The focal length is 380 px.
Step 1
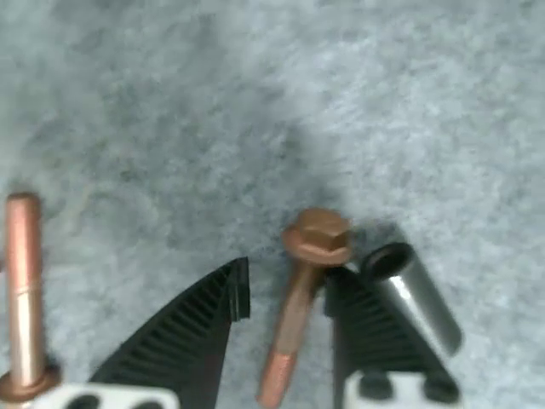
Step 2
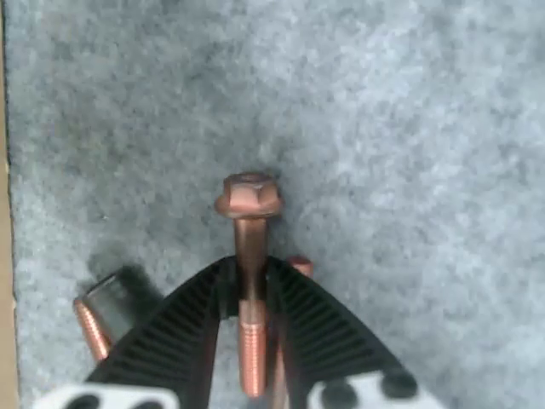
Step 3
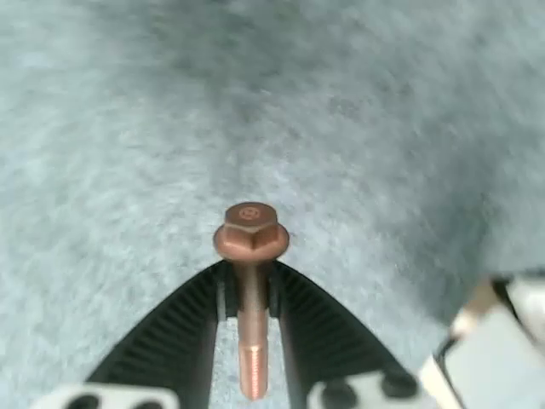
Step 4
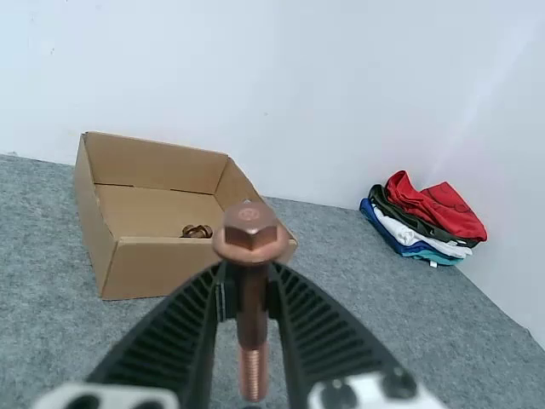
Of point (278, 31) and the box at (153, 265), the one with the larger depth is point (278, 31).
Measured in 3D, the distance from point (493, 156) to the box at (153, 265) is 65 centimeters.
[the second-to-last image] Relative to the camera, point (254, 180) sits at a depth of 20 centimeters.
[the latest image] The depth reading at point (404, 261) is 65 centimeters.
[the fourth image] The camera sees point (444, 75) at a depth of 67 centimeters.
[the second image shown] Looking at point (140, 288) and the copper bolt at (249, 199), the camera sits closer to the copper bolt at (249, 199).
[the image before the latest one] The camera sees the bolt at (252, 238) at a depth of 11 centimeters.
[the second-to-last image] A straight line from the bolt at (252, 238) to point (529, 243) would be 17 centimeters long.
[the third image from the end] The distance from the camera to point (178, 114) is 12 centimeters.
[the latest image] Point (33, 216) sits 37 centimeters from the camera.
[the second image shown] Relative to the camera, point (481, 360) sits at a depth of 13 centimeters.
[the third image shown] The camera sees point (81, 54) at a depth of 19 centimeters.
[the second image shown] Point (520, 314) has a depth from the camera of 12 centimeters.
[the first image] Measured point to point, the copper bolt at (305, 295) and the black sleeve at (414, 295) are 3 centimeters apart.
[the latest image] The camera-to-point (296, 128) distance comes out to 60 centimeters.
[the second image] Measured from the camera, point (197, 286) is 11 centimeters away.
